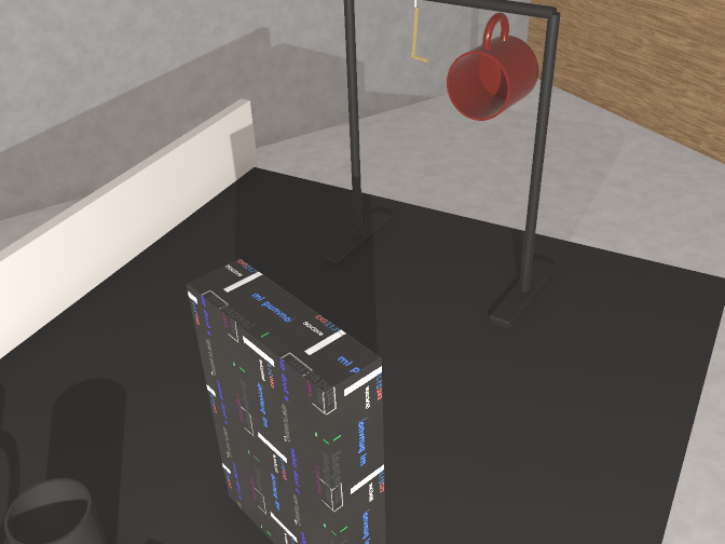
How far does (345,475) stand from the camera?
62.6 cm

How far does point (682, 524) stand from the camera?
5.798 ft

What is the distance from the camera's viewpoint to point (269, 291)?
66.3 centimetres

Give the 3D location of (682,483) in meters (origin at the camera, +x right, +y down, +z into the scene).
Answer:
(0.755, 0.498, 1.860)

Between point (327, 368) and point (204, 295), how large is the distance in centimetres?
14.4

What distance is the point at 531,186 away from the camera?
100.8cm

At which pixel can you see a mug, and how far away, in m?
(487, 80), 1.016 m

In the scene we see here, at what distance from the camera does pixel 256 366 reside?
0.64 meters

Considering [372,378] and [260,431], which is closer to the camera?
[372,378]

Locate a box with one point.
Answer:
[291,410]

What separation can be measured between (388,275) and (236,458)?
465 millimetres

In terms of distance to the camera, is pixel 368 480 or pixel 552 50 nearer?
pixel 368 480

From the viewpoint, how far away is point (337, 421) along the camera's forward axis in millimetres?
586

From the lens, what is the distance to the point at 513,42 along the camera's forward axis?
0.96 m

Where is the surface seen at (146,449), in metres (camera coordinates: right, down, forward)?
(-0.251, 0.206, 0.900)

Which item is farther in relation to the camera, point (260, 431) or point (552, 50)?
point (552, 50)

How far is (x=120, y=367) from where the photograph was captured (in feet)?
3.34

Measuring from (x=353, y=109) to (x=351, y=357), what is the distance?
1.955 feet

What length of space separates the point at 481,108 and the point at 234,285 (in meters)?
0.46
